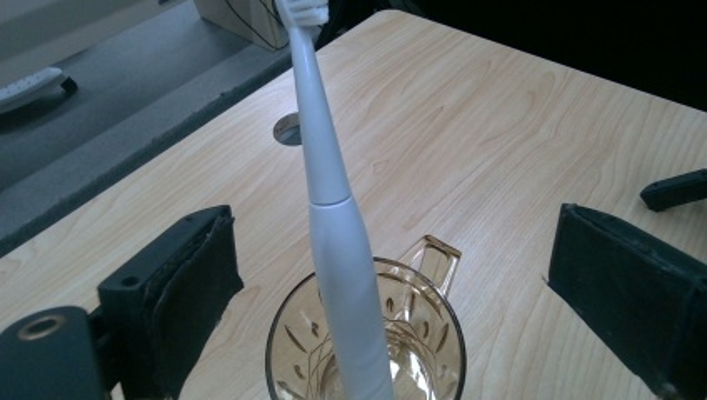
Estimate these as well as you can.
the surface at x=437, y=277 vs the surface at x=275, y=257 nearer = The surface at x=437, y=277.
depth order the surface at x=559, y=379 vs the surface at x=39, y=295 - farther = The surface at x=39, y=295.
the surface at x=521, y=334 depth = 230 mm.
